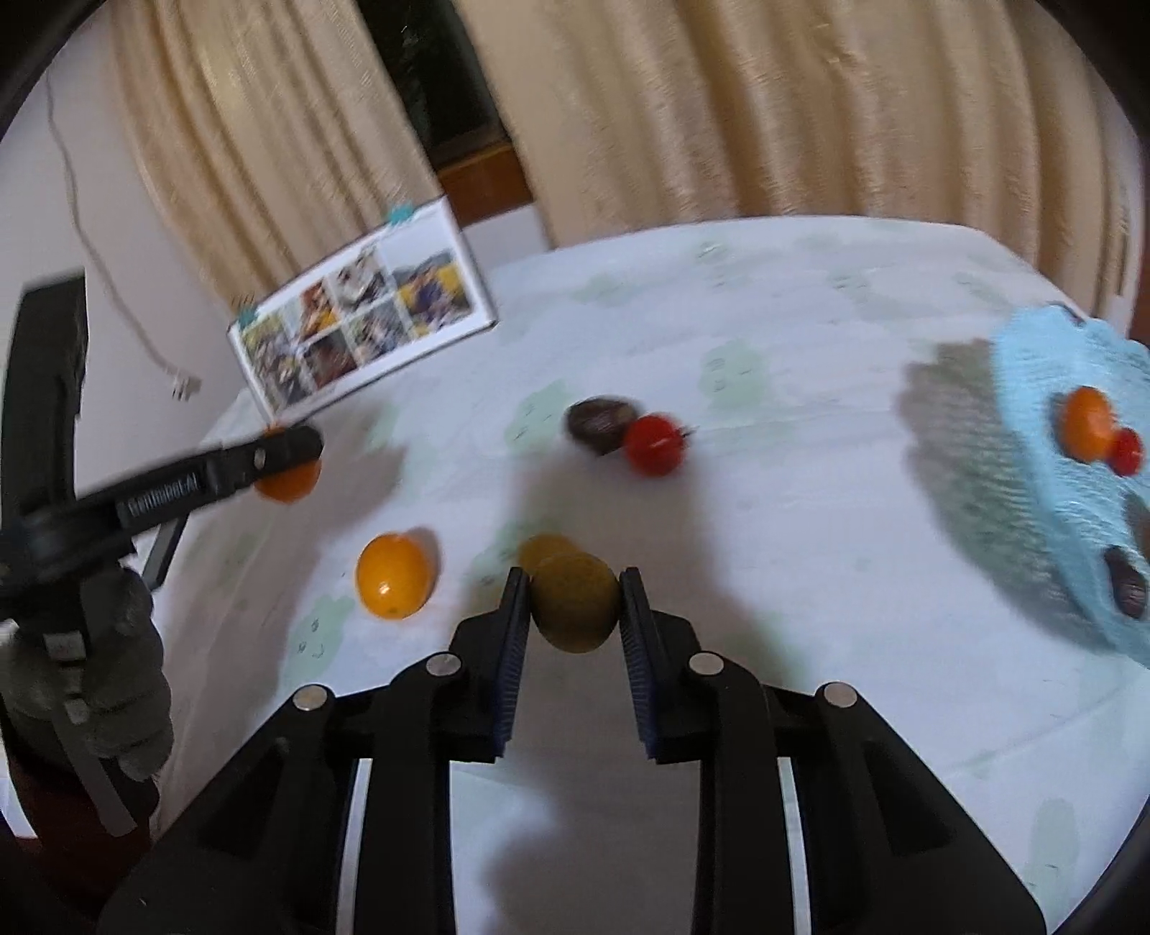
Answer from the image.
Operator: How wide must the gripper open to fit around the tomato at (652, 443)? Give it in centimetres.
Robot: ~2.9 centimetres
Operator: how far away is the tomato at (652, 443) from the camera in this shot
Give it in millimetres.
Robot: ~200 millimetres
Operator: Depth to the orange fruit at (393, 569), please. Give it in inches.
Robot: ~7.1 inches
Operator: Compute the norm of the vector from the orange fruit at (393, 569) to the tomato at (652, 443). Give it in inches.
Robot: ~5.1 inches
